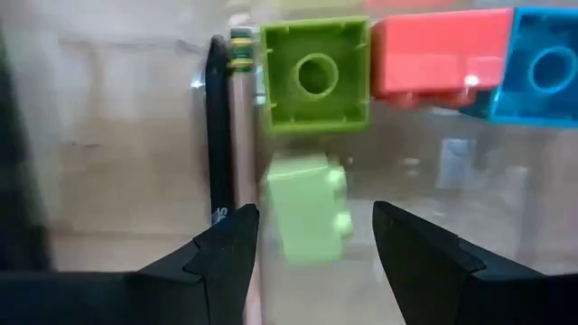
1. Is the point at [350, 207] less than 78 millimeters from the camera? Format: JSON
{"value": false}
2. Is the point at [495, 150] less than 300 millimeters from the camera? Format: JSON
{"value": true}
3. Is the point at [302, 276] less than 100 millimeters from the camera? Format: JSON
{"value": false}
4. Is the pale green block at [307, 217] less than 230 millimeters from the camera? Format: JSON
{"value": true}
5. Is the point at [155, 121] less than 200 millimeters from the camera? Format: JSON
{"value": true}
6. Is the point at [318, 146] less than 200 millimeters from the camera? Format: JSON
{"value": true}
